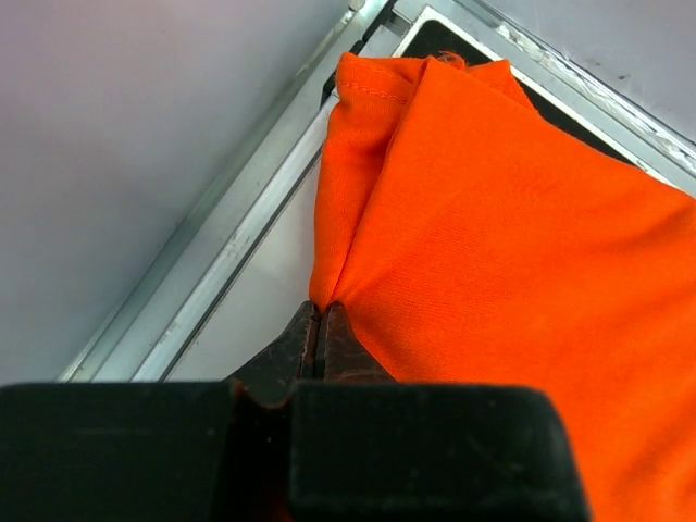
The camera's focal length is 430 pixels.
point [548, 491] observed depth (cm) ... 3
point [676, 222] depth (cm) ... 16
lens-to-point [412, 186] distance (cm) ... 15
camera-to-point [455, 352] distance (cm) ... 15
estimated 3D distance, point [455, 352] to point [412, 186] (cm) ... 6
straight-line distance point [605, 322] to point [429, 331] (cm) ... 7
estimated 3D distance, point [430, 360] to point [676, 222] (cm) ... 11
